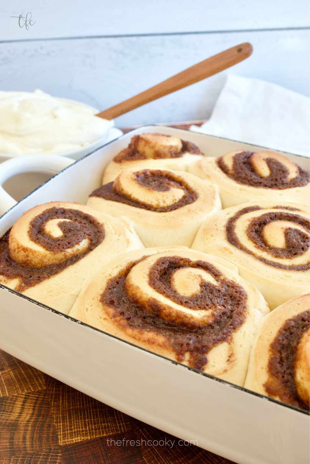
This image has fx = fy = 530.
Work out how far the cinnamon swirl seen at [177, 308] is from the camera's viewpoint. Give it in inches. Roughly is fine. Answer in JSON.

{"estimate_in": 10}

